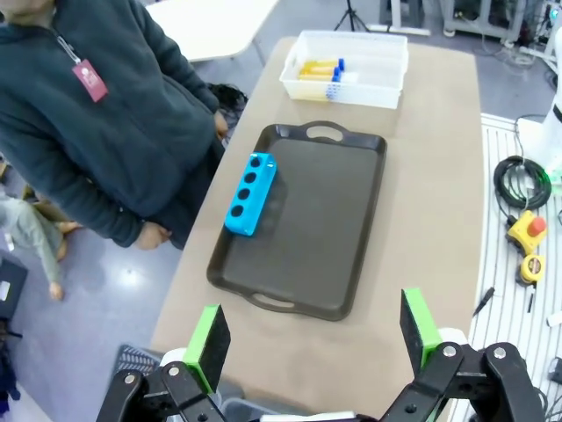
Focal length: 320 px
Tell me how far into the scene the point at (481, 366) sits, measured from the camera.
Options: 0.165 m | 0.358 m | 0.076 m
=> 0.076 m
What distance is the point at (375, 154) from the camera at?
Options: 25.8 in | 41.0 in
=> 25.8 in
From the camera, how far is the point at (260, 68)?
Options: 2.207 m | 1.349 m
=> 2.207 m
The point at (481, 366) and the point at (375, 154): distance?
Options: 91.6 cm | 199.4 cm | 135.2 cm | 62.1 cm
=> 62.1 cm
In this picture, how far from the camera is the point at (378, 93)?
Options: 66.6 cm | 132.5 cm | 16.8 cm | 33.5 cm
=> 66.6 cm
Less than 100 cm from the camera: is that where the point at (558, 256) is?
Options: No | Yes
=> Yes
